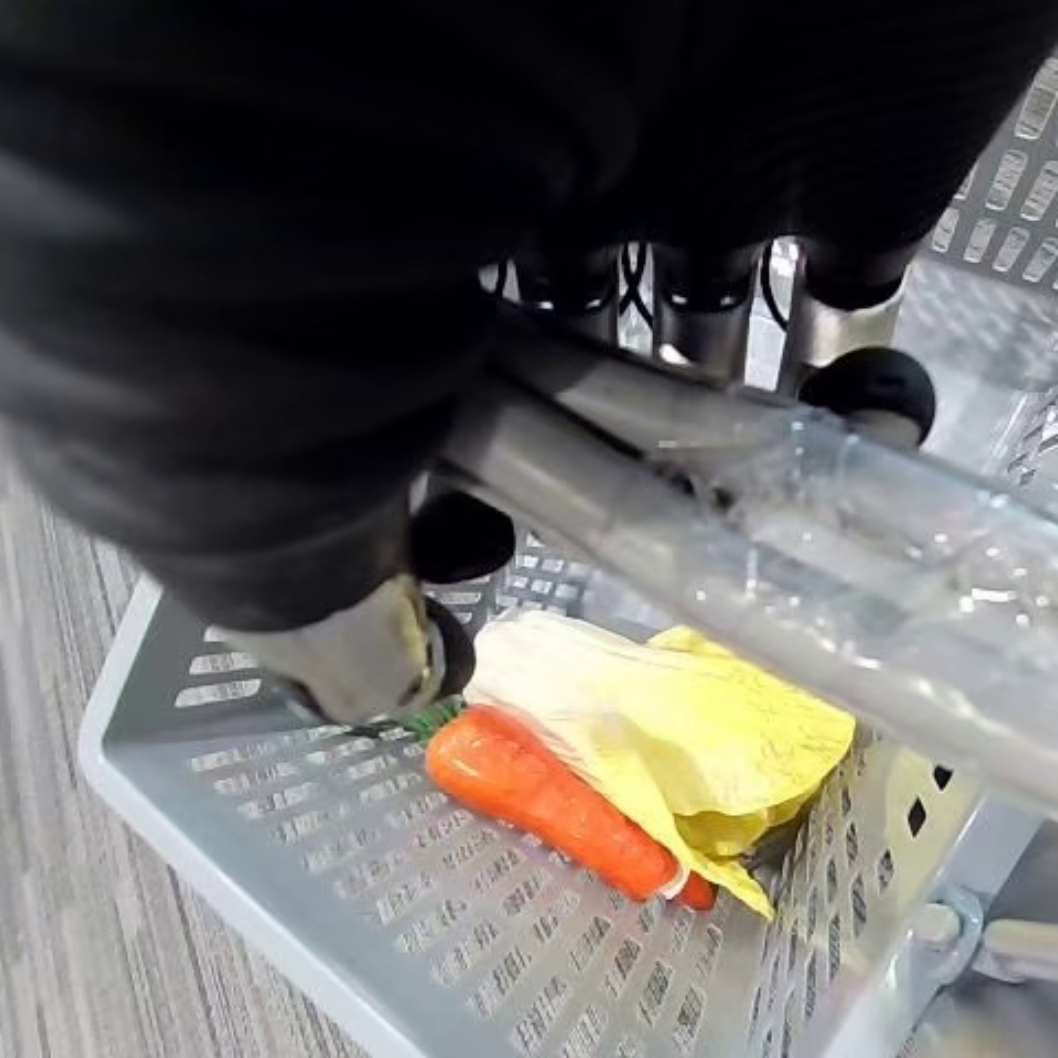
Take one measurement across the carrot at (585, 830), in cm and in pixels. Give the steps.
Physical size ~ 13.2 cm
Edges: (441, 727), (666, 888)
Size in pixels = sqrt((666 - 441)**2 + (888 - 727)**2) = 277 px
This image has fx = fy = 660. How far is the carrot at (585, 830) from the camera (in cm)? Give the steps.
Distance = focal length * physical size / size in pixels = 660 * 13.2 / 277 = 31.5 cm
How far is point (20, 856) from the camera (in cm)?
64.8
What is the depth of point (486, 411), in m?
0.078
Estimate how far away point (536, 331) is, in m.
0.082
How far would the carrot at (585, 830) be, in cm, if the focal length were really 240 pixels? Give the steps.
Distance = focal length * physical size / size in pixels = 240 * 13.2 / 277 = 11.4 cm
